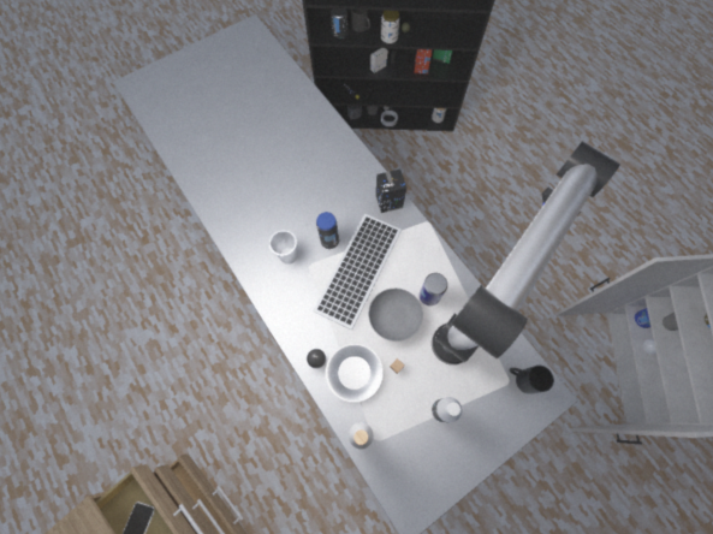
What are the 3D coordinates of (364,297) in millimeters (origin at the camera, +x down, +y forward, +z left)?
(92, 1228, -26)

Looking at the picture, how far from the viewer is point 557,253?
7.036 feet

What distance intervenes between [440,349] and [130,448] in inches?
60.41

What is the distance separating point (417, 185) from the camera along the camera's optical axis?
90.49 inches

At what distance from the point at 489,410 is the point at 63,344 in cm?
198.9

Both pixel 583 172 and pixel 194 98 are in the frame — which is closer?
pixel 583 172

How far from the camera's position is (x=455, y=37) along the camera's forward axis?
6.266ft

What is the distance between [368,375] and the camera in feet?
3.800

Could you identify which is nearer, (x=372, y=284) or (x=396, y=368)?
(x=396, y=368)

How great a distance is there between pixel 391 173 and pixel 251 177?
48.0cm

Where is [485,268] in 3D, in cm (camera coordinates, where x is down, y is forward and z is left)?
(1.0, 212.0, -66.8)

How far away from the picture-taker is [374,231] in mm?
1304

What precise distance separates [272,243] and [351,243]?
0.243 metres

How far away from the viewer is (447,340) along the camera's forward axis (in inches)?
41.67

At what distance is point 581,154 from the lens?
0.911 meters

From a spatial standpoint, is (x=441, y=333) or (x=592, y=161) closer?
(x=592, y=161)

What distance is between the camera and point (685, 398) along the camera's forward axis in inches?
62.59
